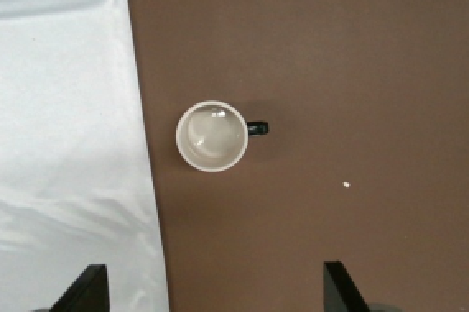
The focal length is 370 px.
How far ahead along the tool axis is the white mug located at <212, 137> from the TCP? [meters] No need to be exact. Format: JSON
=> {"answer_m": 0.41}
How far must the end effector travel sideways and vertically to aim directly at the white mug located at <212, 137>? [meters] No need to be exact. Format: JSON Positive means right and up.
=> {"right_m": -0.03, "up_m": 0.01}
